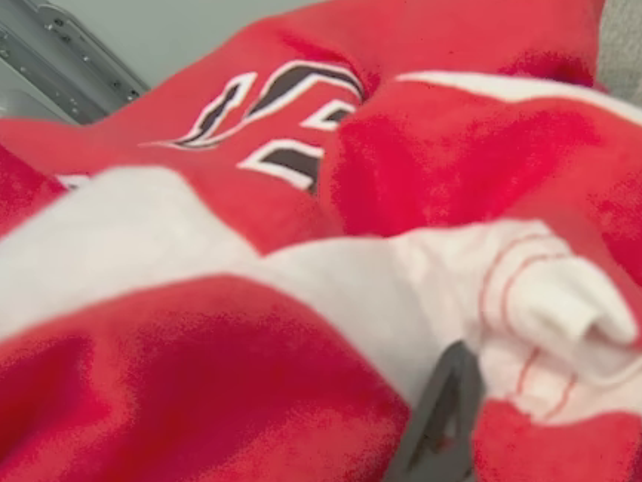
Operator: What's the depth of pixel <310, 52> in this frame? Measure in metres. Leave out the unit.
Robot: 0.17
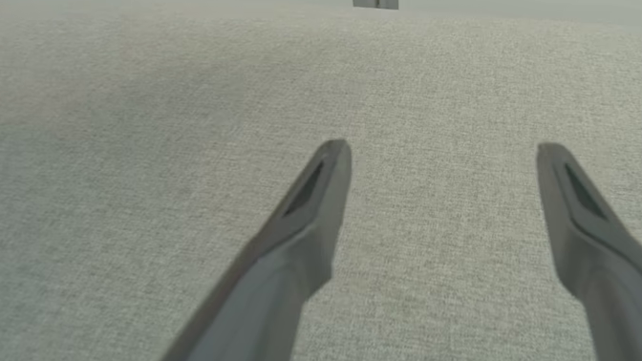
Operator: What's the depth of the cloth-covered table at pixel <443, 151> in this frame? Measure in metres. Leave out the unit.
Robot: 0.26
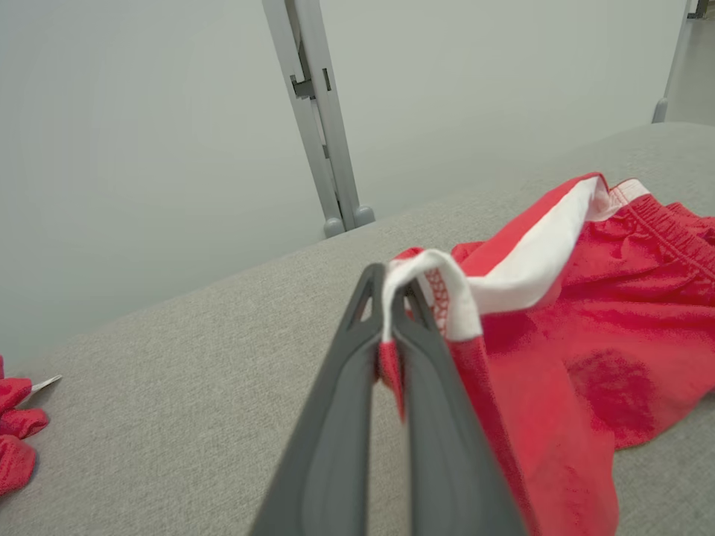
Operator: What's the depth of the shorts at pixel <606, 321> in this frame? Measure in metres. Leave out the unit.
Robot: 0.23
